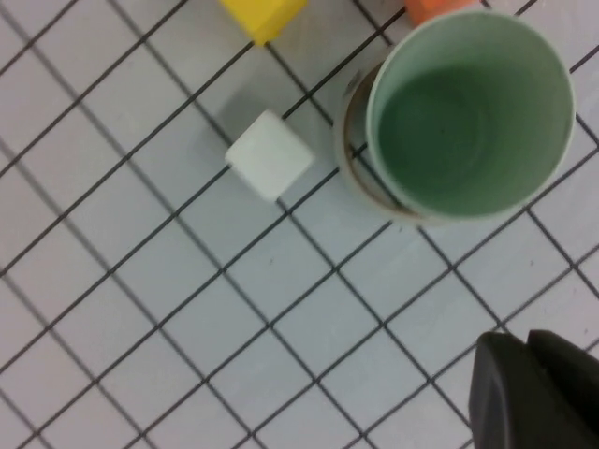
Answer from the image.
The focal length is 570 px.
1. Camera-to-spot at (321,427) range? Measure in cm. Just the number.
32.1
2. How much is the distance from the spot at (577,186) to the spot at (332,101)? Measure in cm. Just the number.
13.8
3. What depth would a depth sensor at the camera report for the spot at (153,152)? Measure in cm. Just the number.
32.0
